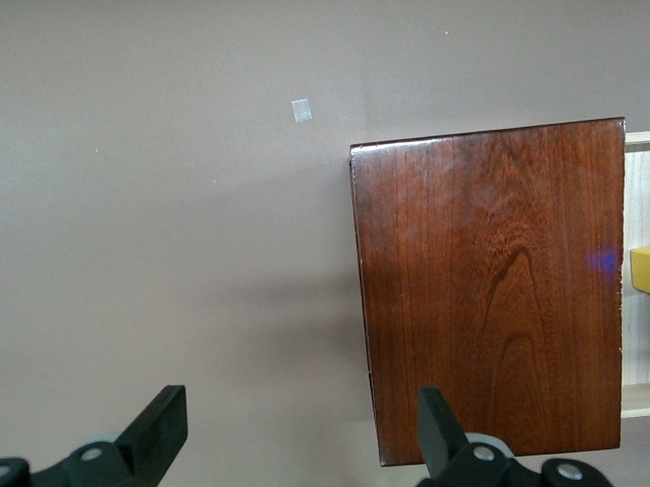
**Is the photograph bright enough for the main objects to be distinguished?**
Yes, the lighting is sufficient for the main objects to be distinguished clearly.

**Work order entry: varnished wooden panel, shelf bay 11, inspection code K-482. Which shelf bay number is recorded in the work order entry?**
The work order entry records shelf bay 11.

**Kindly provide the distance between the box at (488,294) and the point at (99,93). A rough figure will do.**
Looks like 0.59 m.

**Report the point-to-point distance between the point at (370,340) and the point at (503,364). A rough figure will do.**
About 0.14 m.

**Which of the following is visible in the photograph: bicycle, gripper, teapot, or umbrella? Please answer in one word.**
Gripper

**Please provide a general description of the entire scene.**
A glossy, reddish-brown wooden object with visible grain stands out against a plain greyish surface, with part of a pale structure and a yellow item at the right edge. Two black gripper fingers extend into view from the bottom, and a small pale square lies on the surface above.

**How far away does the box at (488,294) sit from the point where this was shot? A rough figure will do.**
I'd estimate 0.39 m.

**how far is the point at (347,364) from the point at (493,174) in real life
A rough figure will do.**
My estimate is 0.38 m.

